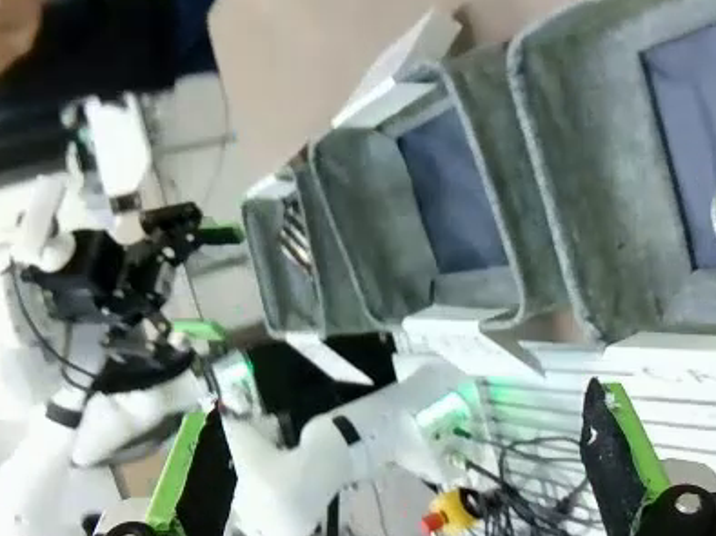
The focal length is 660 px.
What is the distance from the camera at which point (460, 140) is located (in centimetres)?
62.9

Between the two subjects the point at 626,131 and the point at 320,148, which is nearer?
the point at 626,131

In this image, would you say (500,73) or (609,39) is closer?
(609,39)

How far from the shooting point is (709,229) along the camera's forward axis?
16.34 inches

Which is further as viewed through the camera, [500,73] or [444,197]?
[444,197]

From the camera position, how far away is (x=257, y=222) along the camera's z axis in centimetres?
101.9

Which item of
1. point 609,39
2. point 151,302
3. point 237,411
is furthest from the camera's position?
point 237,411

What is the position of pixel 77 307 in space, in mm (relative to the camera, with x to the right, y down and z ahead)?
(-246, 36, 549)

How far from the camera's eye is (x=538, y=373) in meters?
0.566

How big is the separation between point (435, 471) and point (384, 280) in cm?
42.2

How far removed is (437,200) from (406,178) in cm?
5.4

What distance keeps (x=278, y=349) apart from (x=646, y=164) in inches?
67.72

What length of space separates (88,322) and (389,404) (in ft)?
1.772

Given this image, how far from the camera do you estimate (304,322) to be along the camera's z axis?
1.026 m

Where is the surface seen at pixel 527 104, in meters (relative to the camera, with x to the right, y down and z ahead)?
(0.109, -0.105, 0.410)

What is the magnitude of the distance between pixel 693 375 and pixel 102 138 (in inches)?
90.05

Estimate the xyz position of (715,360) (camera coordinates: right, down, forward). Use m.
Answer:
(0.198, 0.052, 0.332)

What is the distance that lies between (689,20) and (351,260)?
448mm

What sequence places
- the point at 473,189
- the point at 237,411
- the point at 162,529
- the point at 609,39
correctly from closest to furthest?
1. the point at 162,529
2. the point at 609,39
3. the point at 473,189
4. the point at 237,411

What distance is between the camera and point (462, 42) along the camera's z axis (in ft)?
1.938

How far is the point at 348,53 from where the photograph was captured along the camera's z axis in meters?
0.776

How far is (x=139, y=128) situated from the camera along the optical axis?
74.02 inches

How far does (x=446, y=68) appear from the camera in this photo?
1.536 feet
